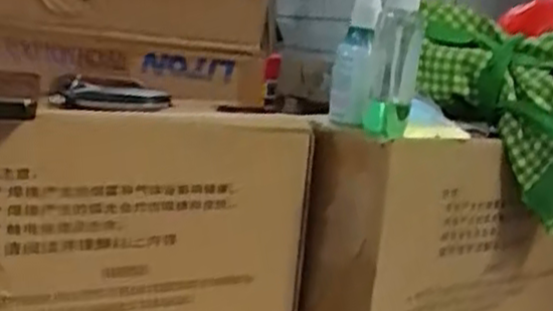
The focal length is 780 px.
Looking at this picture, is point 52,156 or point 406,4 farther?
point 406,4

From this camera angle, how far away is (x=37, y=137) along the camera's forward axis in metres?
0.485

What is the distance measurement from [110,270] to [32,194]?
0.074m

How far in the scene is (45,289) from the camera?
50.7 centimetres

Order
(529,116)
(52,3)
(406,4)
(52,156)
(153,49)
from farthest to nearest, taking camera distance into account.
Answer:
(153,49) → (52,3) → (529,116) → (406,4) → (52,156)

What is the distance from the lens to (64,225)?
50.5 centimetres

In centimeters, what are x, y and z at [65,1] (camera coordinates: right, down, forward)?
(-19.7, -14.4, 74.1)

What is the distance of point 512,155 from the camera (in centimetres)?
62.3

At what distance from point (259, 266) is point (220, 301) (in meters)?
0.039

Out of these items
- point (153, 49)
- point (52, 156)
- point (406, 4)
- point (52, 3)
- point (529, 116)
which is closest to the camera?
point (52, 156)

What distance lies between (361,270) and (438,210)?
0.250ft

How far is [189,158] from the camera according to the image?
0.536m

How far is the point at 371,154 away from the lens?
568mm

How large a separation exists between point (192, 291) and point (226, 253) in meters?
0.036

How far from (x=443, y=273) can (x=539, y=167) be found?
116mm

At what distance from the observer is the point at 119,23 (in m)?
0.775

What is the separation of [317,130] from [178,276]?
15.1 cm

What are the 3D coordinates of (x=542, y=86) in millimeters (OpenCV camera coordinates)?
(215, -56, 623)

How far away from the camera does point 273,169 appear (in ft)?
1.885

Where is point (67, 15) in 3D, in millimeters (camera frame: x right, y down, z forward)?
(-196, -132, 746)

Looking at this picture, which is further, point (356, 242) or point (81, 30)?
point (81, 30)

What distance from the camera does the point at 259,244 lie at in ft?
1.911
